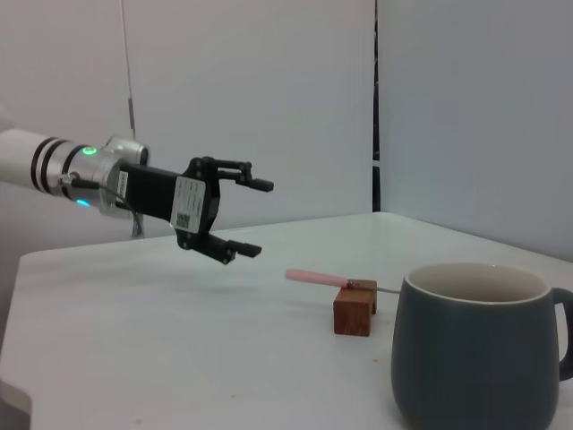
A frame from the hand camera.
The distance from the cup at (476, 366) to the block at (354, 305) is 170mm.
The breadth of the block at (354, 305) is about 34mm.
When the block at (354, 305) and the cup are compared by distance to the camera, the closer is the cup.
